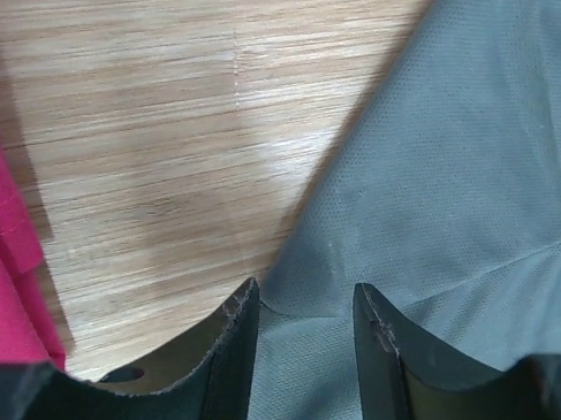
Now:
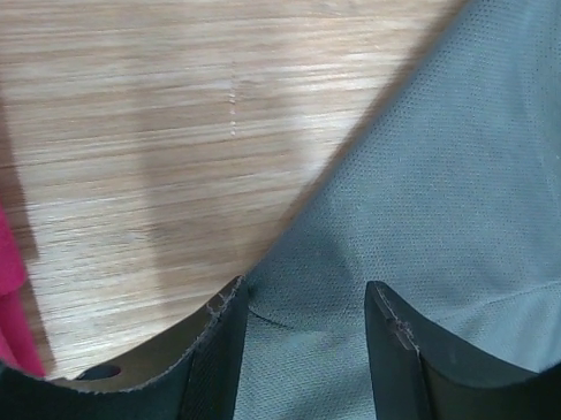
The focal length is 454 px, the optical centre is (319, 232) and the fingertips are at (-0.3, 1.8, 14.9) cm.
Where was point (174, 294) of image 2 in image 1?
[188, 267]
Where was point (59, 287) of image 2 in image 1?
[75, 265]
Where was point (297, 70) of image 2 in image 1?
[296, 39]
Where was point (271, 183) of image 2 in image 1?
[278, 152]
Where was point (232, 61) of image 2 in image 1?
[233, 32]
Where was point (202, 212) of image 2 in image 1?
[211, 184]
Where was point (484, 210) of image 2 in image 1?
[476, 183]
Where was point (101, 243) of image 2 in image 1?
[114, 219]
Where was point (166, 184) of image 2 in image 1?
[175, 158]
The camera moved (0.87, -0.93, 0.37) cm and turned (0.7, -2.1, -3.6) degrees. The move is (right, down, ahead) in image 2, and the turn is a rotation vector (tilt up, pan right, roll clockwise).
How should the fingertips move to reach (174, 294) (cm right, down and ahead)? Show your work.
Match in image 1: (188, 267)
Lens distortion: small
With the camera's turn undone = (188, 267) rotated by (-0.7, 2.1, 3.6) degrees = (204, 265)
Shift in x = 204 − 174 = 30 px
Pixels from centre = 204 − 319 = -115 px
Depth = (focal length × move right − pixels from centre × move ahead) ÷ shift = (454 × 0.87 − (-115) × 0.37) ÷ 30 = (394.98 − (-42.55)) ÷ 30 = 437.53 ÷ 30 = 14.6 cm
Right of the camera = (x − centre x) × depth ÷ focal length = (174 − 319) × 14.6 ÷ 454 = -4.7 cm
Down from the camera = (y − centre y) × depth ÷ focal length = (294 − 232) × 14.6 ÷ 454 = 2.0 cm
From the fingertips = (right, down, depth) − fingertips = (-4.7, 2.0, 14.6) − (-0.3, 1.8, 14.9) = (-4.4, 0.2, -0.3) cm
Would closing now pinch that exact spot? maybe
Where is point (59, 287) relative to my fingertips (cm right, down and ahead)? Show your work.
Match in image 1: (75, 265)
Lens distortion: small
With the camera's turn undone = (75, 265) rotated by (-0.7, 2.1, 3.6) degrees = (94, 255)
Shift in x = 94 − 59 = 35 px
Pixels from centre = 94 − 319 = -225 px
Depth = (focal length × move right − pixels from centre × move ahead) ÷ shift = (454 × 0.87 − (-225) × 0.37) ÷ 35 = (394.98 − (-83.25)) ÷ 35 = 478.23 ÷ 35 = 13.7 cm
Right of the camera = (x − centre x) × depth ÷ focal length = (59 − 319) × 13.7 ÷ 454 = -7.8 cm
Down from the camera = (y − centre y) × depth ÷ focal length = (287 − 232) × 13.7 ÷ 454 = 1.7 cm
From the fingertips = (right, down, depth) − fingertips = (-7.8, 1.7, 13.7) − (-0.3, 1.8, 14.9) = (-7.5, -0.1, -1.2) cm
Would closing now pinch that exact spot? no
